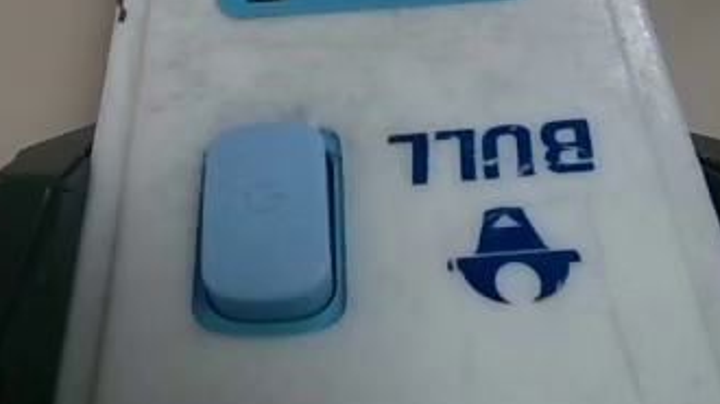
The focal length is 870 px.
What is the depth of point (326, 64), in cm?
8.4
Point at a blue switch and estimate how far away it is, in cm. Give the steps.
Position in the image: (269, 278)
Edges: (268, 123), (268, 333)
Span in the image = 333 - 123 = 210 px
True span: about 1.8 cm
Distance from the camera = focal length * true span / span in the image = 870 * 1.8 / 210 = 7.5 cm
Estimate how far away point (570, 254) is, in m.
0.070
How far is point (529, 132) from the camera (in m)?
0.077
